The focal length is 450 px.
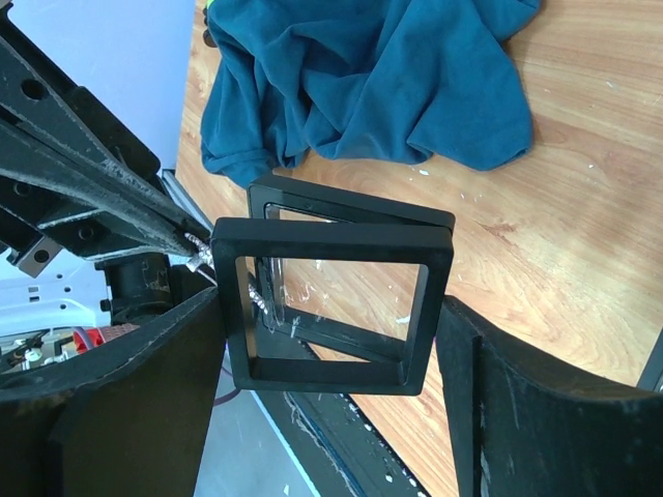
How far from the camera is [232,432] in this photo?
61.7cm

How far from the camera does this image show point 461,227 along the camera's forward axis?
293mm

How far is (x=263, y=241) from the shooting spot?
0.123m

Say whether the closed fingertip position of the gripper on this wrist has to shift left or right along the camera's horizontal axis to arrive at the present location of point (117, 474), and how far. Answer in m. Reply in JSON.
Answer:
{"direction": "left", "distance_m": 0.038}

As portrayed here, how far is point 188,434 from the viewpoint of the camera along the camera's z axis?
0.113m

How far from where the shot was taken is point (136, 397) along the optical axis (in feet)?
0.288

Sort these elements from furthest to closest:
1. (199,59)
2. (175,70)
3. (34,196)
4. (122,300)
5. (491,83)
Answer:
(175,70)
(199,59)
(122,300)
(491,83)
(34,196)

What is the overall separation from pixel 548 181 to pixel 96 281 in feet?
1.481

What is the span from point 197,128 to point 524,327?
0.565m

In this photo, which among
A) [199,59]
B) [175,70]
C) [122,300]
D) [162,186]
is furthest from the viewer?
[175,70]

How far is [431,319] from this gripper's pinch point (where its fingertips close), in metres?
0.034

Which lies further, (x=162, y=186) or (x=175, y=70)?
(x=175, y=70)

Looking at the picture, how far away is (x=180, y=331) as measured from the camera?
0.356ft

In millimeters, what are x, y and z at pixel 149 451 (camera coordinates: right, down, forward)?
(-38, 42, 93)

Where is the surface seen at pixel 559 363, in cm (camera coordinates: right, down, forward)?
(4.4, 2.2, 8.4)

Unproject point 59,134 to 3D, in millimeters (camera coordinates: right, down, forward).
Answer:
(-97, -41, 162)

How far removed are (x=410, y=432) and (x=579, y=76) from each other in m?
0.269

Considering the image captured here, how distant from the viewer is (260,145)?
1.376ft

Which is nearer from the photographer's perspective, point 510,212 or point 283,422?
point 510,212

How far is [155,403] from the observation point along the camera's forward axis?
0.314 ft

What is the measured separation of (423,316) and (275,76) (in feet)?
0.802

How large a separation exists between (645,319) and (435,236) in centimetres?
15.1

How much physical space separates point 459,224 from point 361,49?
15.2 centimetres

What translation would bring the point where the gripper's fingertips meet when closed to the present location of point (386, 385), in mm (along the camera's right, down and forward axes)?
(20, 33, 14)

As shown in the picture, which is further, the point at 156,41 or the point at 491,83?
the point at 156,41

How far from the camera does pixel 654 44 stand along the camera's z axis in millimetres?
198

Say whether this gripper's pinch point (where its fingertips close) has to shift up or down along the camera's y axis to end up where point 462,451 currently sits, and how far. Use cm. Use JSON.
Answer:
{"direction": "down", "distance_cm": 3.4}
